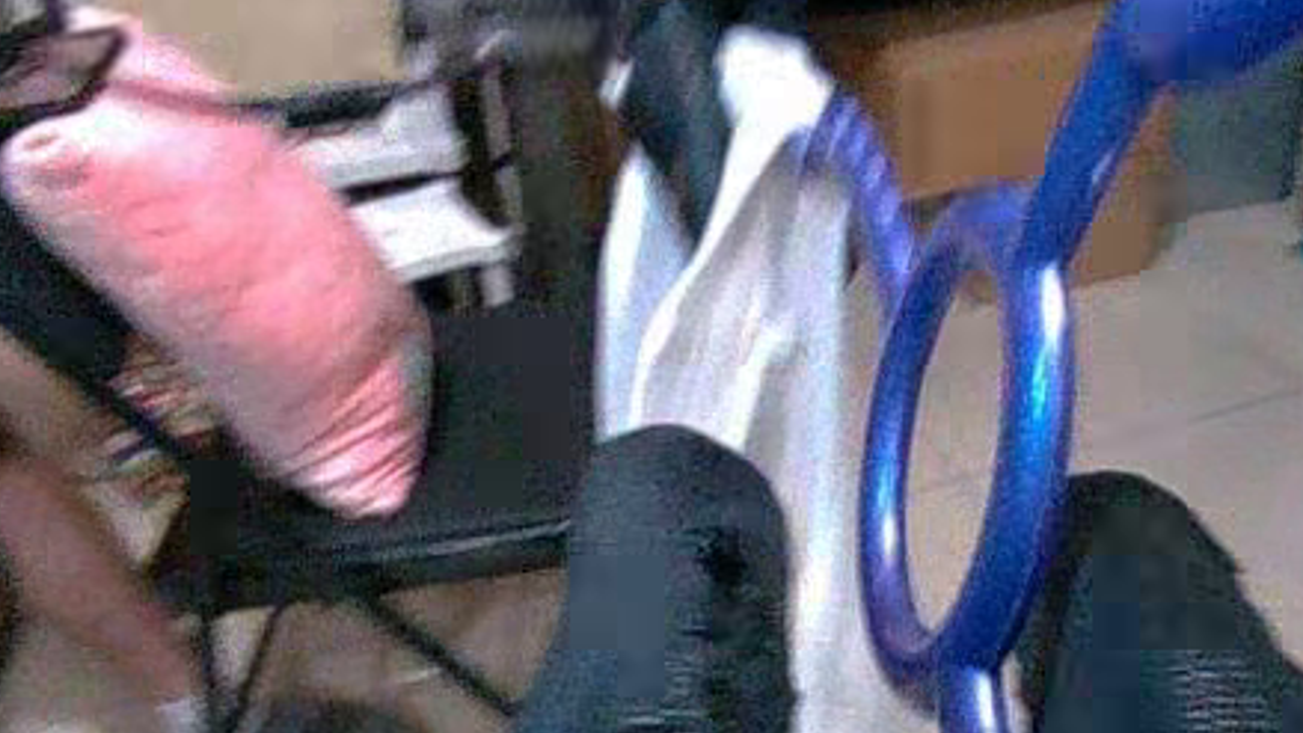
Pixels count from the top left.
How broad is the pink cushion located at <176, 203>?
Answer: 15.8cm
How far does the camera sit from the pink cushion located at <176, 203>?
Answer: 78.8cm
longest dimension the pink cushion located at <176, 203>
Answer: 33.3cm
